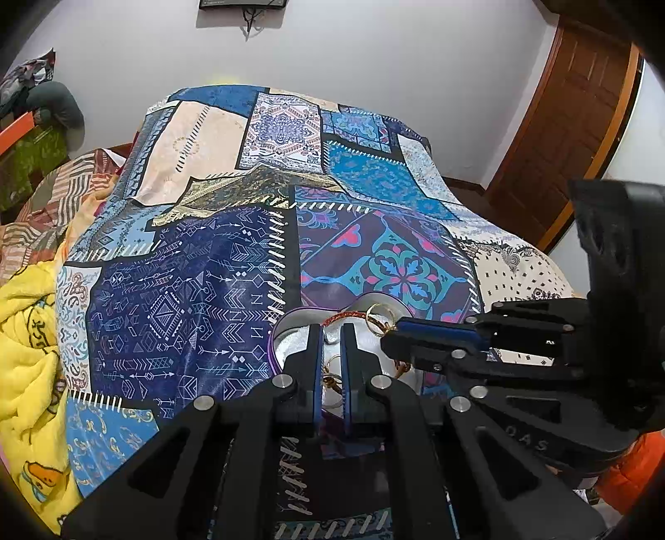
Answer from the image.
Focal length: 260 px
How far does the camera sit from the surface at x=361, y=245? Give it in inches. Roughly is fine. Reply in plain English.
The distance between the lens and the surface at x=361, y=245 is 9 in.
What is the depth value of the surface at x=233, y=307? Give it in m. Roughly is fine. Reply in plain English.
From the viewpoint of this photo, the surface at x=233, y=307 is 0.17 m away.
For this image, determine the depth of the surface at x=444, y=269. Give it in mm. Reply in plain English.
The depth of the surface at x=444, y=269 is 241 mm.
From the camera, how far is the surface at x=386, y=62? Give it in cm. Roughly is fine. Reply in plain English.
In camera coordinates, the surface at x=386, y=62 has a depth of 102 cm.
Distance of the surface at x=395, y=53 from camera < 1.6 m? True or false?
True.
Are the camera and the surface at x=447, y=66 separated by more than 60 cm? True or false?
True.
